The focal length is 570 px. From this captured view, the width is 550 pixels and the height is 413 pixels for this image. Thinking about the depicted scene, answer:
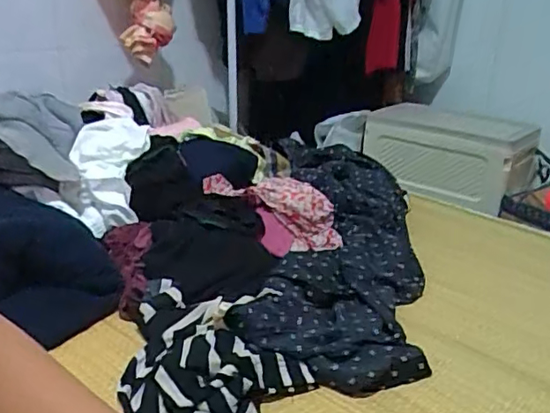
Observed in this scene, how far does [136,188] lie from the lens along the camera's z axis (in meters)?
1.060

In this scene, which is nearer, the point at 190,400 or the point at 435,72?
the point at 190,400

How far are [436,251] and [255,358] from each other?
0.504 m

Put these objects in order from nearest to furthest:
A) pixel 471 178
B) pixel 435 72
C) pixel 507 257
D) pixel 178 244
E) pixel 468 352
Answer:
pixel 468 352 → pixel 178 244 → pixel 507 257 → pixel 471 178 → pixel 435 72

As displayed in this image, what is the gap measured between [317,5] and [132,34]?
0.703 m

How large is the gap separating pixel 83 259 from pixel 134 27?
83.5cm

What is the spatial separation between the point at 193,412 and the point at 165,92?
104.3cm

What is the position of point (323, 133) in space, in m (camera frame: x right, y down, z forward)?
(0.175, -0.260, 2.054)

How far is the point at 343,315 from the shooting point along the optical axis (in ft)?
2.772

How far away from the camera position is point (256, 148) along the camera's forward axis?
1280 mm

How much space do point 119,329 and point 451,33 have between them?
1893 millimetres

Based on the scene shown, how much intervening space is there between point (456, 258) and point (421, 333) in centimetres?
28.2

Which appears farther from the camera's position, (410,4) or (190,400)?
(410,4)

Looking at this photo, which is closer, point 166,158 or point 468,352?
point 468,352

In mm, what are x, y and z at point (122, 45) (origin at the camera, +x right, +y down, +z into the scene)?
(-412, -433, 1544)

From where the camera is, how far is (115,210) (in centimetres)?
106.5

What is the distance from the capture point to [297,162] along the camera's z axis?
1294mm

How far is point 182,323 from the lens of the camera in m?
0.793

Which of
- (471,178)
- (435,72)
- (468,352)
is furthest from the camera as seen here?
(435,72)

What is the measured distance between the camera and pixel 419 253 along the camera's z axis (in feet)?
3.501

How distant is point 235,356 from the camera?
0.717 metres

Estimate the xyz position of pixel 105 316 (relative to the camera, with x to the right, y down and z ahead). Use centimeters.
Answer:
(-25.3, 16.4, 85.5)

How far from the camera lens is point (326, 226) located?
1.082m
